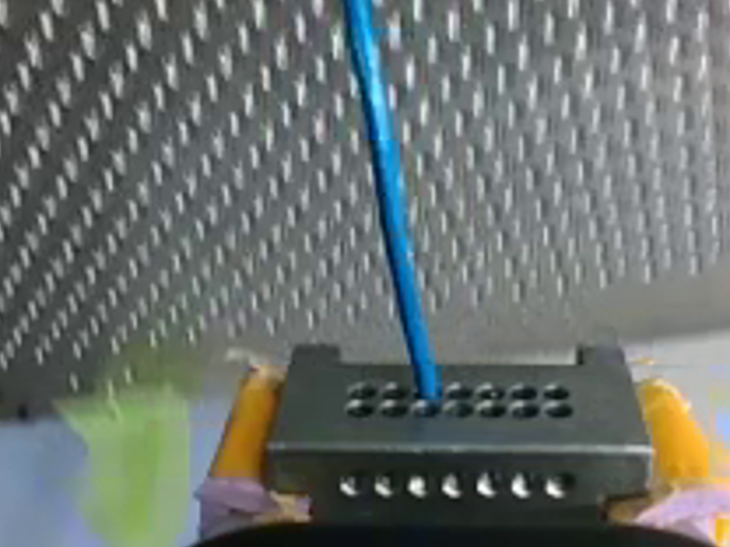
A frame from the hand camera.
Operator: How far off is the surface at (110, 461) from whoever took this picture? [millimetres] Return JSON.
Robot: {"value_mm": 613}
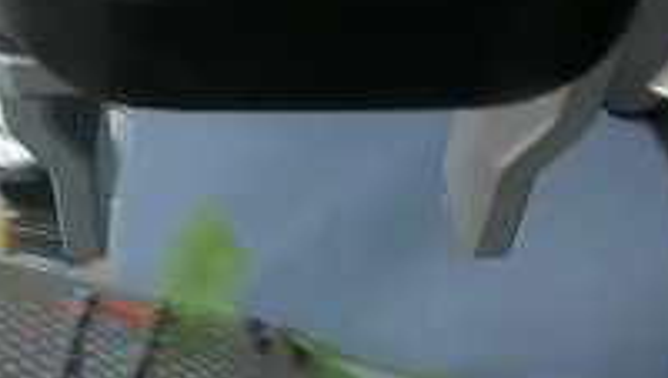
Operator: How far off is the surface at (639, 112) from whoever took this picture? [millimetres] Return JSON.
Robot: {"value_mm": 1315}
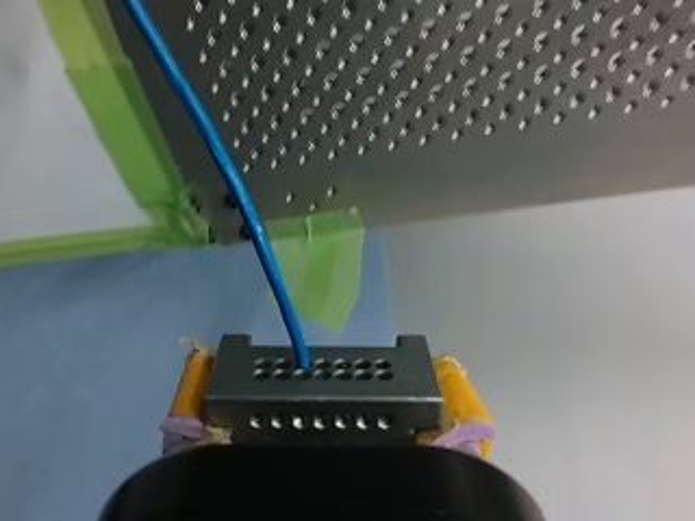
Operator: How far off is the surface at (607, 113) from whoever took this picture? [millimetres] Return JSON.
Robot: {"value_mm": 404}
